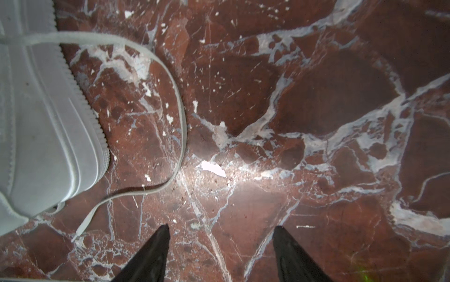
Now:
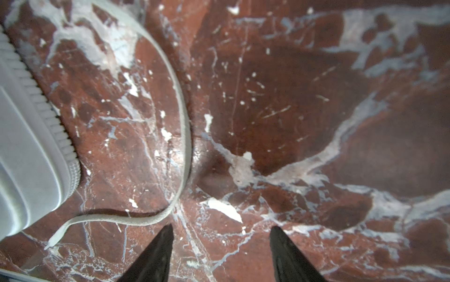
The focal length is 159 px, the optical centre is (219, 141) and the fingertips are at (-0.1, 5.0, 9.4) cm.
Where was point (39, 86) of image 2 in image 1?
[86, 99]
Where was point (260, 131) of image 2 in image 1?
[226, 106]
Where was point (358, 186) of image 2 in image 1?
[293, 133]
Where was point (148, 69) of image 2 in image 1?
[157, 78]
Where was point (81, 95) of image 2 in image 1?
[114, 101]
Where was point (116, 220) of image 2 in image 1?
[135, 193]
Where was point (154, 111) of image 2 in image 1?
[161, 104]
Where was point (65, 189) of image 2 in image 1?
[100, 168]
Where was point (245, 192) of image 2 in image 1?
[225, 151]
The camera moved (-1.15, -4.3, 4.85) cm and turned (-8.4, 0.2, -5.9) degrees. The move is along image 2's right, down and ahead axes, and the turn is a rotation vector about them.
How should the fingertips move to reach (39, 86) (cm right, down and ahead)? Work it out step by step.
Same point in image 1: (86, 99)
Lens distortion: small
Corrected for the turn = (86, 99) rotated by (8.4, -0.2, 5.9) degrees = (84, 58)
Shift in x = 84 - 39 = 45 px
Pixels from centre = 84 - 219 = -135 px
Depth = (focal length * move right - pixels from centre * move ahead) / shift = (159 * (-1.15) - (-135) * 4.85) / 45 = (-182.85 - (-654.75)) / 45 = 471.9 / 45 = 10.5 cm
Right of the camera ≈ -12.0 cm
Down from the camera ≈ -3.5 cm
From the fingertips = (right, down, depth) - fingertips = (-12.0, -3.5, 10.5) - (-0.1, 5.0, 9.4) = (-11.9, -8.5, 1.1) cm
Between the fingers? no
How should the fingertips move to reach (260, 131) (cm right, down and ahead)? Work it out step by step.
Same point in image 1: (226, 106)
Lens distortion: small
Corrected for the turn = (226, 106) rotated by (8.4, -0.2, 5.9) degrees = (231, 82)
Shift in y = 82 - 131 = -49 px
Pixels from centre = 82 - 141 = -59 px
Depth = (focal length * move down - pixels from centre * move ahead) / shift = (159 * (-4.3) - (-59) * 4.85) / (-49) = (-683.7 - (-286.15)) / (-49) = -397.55 / (-49) = 8.1 cm
Right of the camera = (x - centre x) * depth / focal length = (260 - 219) * 8.1 / 159 = 2.1 cm
Down from the camera = (y - centre y) * depth / focal length = (131 - 141) * 8.1 / 159 = -0.5 cm
From the fingertips = (right, down, depth) - fingertips = (2.1, -0.5, 8.1) - (-0.1, 5.0, 9.4) = (2.2, -5.5, -1.3) cm
Between the fingers? no
